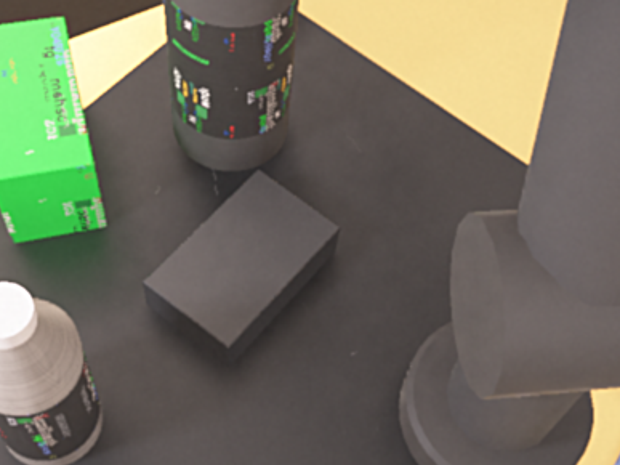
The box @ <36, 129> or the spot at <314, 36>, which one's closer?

the box @ <36, 129>

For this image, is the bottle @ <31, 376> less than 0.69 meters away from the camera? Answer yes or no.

yes

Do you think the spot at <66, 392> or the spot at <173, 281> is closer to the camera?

The spot at <66, 392> is the nearer one.

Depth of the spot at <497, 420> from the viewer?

About 0.556 meters from the camera.

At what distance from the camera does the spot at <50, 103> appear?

That's 0.646 meters.

